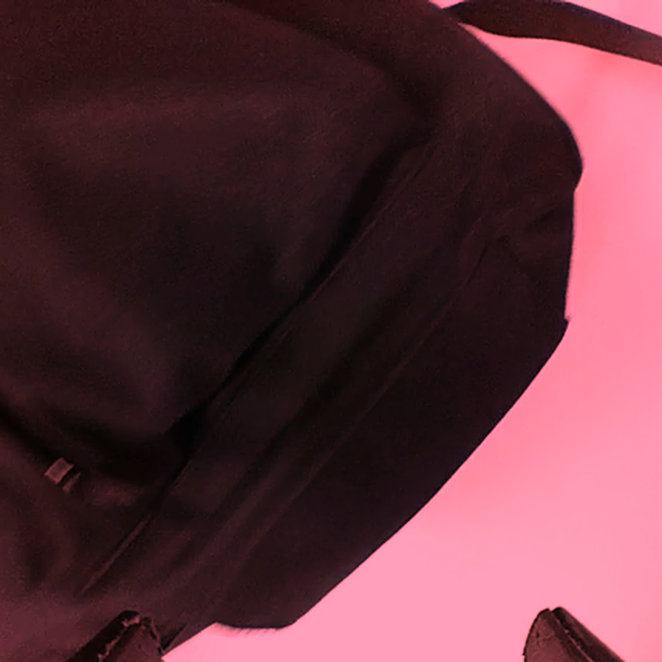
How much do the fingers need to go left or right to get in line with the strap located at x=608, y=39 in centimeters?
Right 13.4 cm
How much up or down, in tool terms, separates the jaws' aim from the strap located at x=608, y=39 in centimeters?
Up 14.6 cm
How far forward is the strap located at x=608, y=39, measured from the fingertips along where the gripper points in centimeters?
20.9 cm
